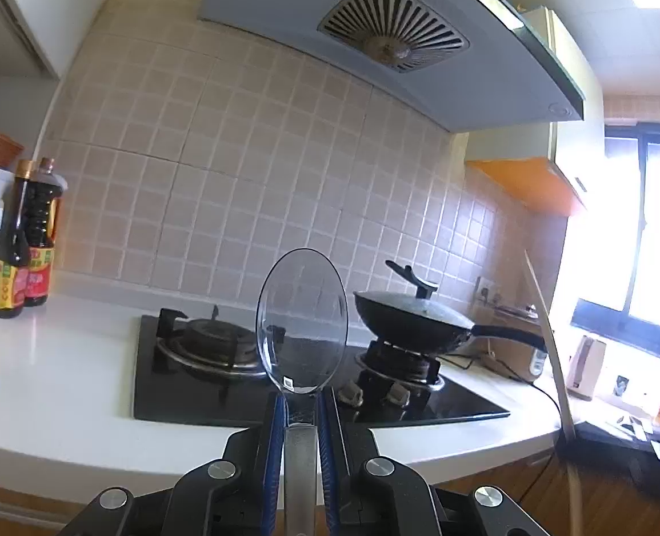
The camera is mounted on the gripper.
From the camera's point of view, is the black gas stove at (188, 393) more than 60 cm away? No
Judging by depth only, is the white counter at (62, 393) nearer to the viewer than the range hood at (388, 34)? Yes
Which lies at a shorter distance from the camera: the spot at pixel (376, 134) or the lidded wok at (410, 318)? The lidded wok at (410, 318) is the nearer one.
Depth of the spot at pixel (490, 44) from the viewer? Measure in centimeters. Looks like 61.2 cm.
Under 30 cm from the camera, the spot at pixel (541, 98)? No
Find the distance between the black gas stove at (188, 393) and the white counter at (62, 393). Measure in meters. Just about 0.160 m.
